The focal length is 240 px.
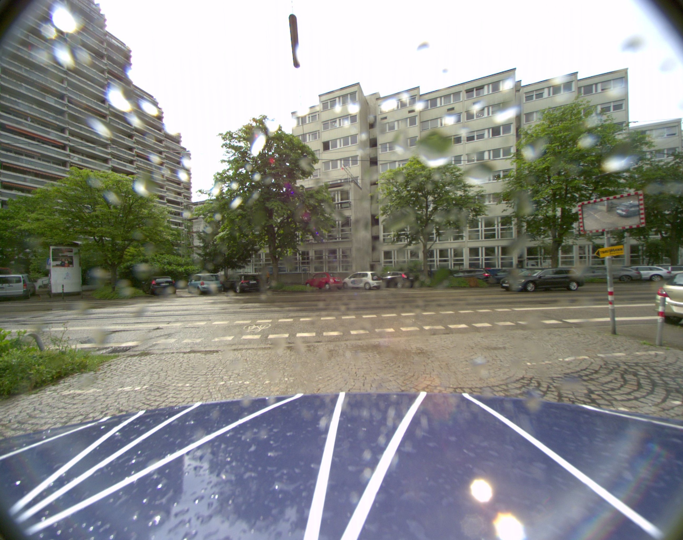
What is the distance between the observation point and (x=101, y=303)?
14857 mm

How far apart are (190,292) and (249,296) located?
19.8ft

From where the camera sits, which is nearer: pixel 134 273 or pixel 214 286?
pixel 214 286

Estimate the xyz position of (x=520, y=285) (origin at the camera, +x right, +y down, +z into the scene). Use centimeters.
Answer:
(1125, 80, 1524)

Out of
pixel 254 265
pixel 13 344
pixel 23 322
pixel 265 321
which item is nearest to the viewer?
pixel 13 344

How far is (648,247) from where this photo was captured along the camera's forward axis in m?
29.9

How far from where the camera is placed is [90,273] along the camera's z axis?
23.7 meters

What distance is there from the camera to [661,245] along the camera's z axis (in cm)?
2839

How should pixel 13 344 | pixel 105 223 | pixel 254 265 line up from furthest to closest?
1. pixel 254 265
2. pixel 105 223
3. pixel 13 344

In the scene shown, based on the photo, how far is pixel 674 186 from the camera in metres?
23.8

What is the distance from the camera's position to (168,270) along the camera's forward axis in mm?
23962

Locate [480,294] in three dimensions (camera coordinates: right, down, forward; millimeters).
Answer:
(8480, 1325, 14758)

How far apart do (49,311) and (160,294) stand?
25.4 ft

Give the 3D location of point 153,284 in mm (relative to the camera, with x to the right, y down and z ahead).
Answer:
(-14316, 896, 18162)

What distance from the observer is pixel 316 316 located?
907 cm

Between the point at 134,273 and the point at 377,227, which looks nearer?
the point at 134,273

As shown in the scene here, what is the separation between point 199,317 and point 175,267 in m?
21.1

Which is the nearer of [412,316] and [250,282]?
[412,316]

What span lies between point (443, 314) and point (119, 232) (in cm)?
2290

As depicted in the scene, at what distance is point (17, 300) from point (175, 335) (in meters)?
22.2

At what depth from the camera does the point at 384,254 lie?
3384 centimetres

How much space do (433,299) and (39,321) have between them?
1725 cm

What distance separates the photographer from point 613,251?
3216cm
